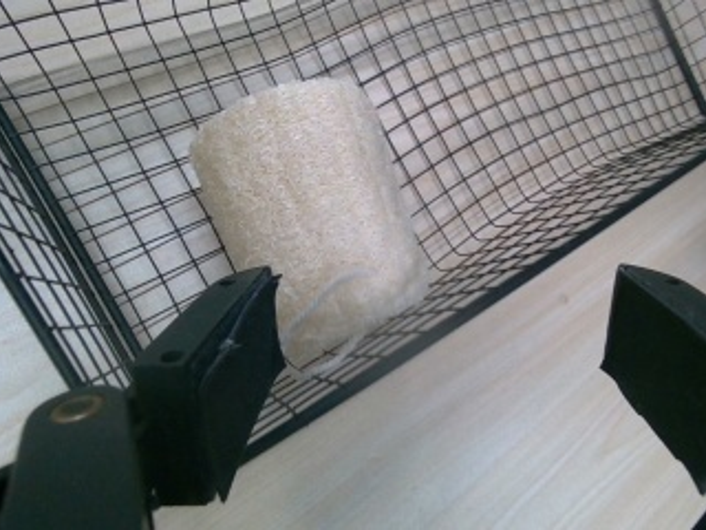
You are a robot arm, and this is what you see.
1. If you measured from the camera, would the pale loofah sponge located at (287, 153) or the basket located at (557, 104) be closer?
pale loofah sponge
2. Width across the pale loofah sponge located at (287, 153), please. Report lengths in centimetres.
5.7
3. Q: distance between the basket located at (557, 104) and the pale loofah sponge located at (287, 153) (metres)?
0.183
